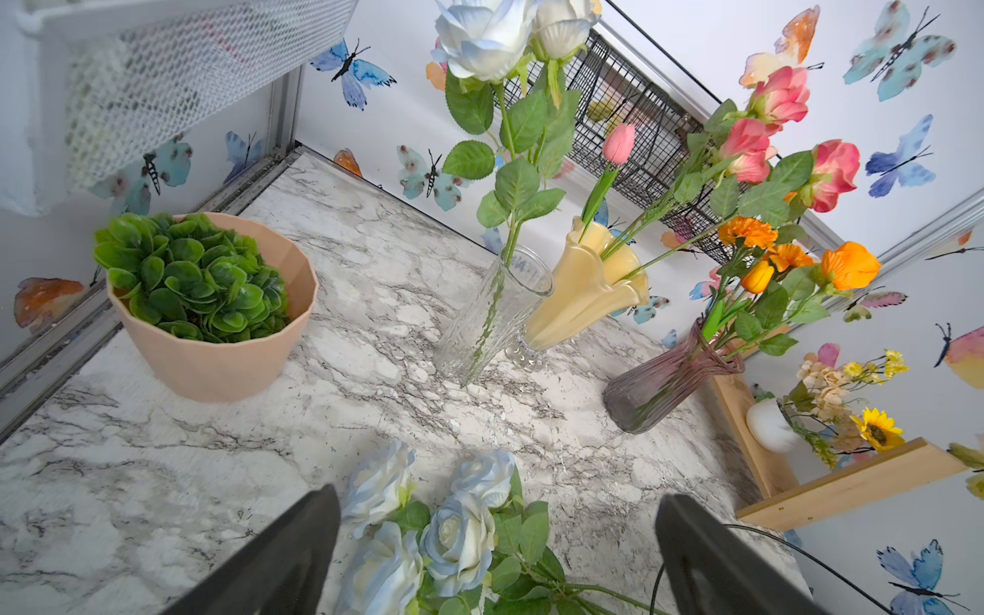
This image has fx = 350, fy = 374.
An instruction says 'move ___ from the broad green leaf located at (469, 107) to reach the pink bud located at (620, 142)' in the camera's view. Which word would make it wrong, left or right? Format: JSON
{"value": "left"}
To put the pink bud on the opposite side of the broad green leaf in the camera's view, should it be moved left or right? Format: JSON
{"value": "left"}
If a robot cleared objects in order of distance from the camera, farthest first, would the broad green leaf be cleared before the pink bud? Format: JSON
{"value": "no"}
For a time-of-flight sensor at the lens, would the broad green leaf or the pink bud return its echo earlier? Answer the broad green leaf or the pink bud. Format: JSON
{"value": "the broad green leaf"}
